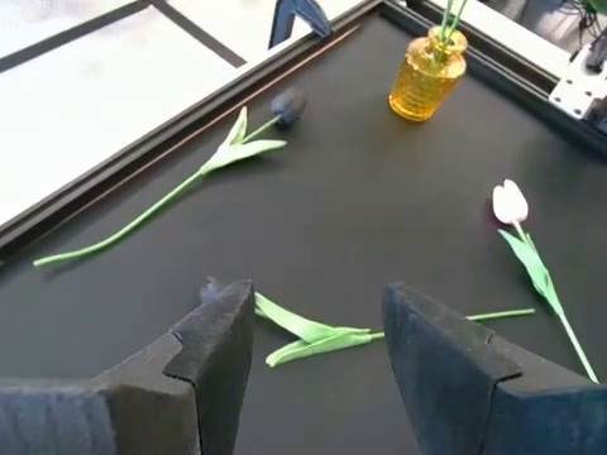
whats closer to the camera pixel (55,156) or pixel (325,327)
The closer one is pixel (325,327).
Of pixel (306,325) and pixel (24,76), which lies nearer to the camera?
Pretty sure it's pixel (306,325).
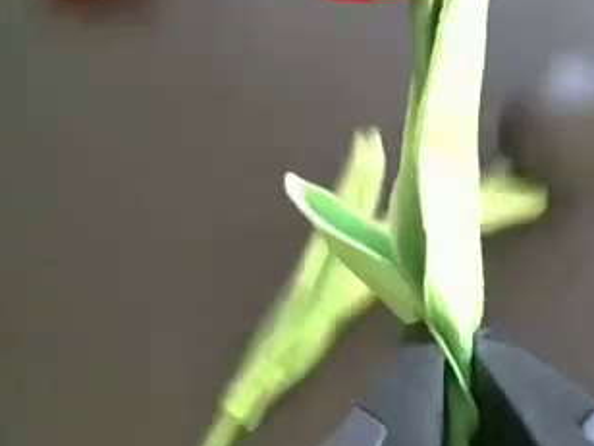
whats closer to the camera pixel (448,321) or pixel (120,224)
The closer one is pixel (448,321).
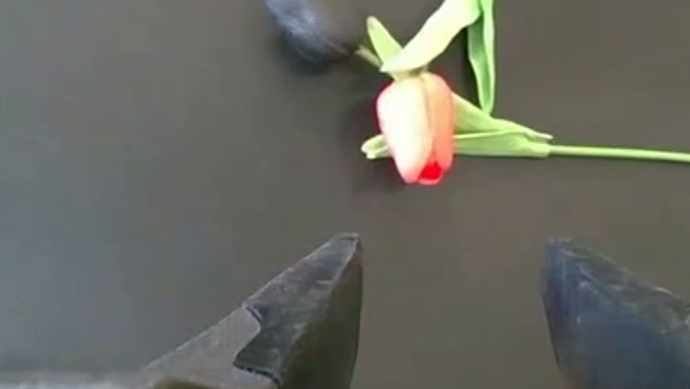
whats closer to the camera pixel (20,352) or pixel (573,164)
The closer one is pixel (20,352).
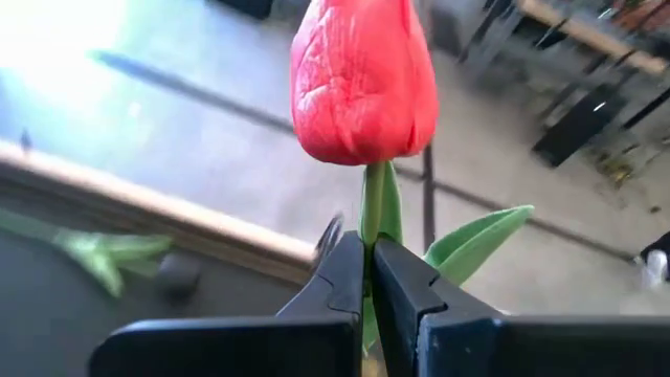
whats closer to the camera pixel (38,142) or pixel (65,67)
The closer one is pixel (38,142).
